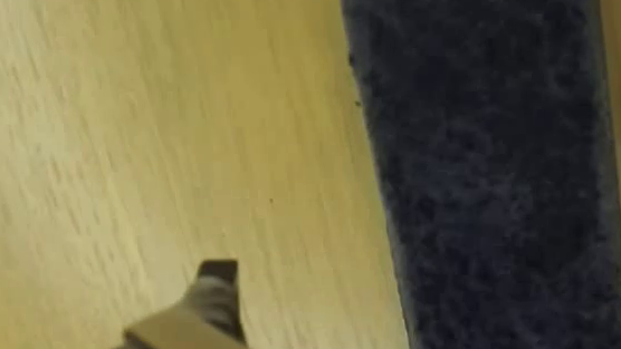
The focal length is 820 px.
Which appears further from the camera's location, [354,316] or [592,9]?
[354,316]

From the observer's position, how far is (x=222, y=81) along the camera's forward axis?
21.1 centimetres

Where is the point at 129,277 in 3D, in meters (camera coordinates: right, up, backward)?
(-0.053, -0.030, -0.238)

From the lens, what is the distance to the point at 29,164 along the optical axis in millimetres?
232

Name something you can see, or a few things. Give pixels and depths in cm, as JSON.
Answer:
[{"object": "dark grey felt-like block", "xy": [480, 137], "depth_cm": 17.1}]

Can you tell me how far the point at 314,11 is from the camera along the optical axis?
0.655 ft

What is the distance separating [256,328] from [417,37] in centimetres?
10.4

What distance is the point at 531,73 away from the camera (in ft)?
0.540

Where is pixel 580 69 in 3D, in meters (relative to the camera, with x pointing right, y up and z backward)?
(0.053, 0.021, -0.162)

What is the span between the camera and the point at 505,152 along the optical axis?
0.170 meters

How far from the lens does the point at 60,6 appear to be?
21.4 centimetres

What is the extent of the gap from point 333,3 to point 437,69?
0.136ft

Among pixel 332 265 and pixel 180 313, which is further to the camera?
pixel 332 265

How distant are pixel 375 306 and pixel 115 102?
0.293 ft

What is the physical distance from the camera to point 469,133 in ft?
0.560

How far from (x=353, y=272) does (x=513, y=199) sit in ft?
0.199

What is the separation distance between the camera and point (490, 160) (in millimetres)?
172

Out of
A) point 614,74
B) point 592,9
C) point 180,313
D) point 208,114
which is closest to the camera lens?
point 180,313
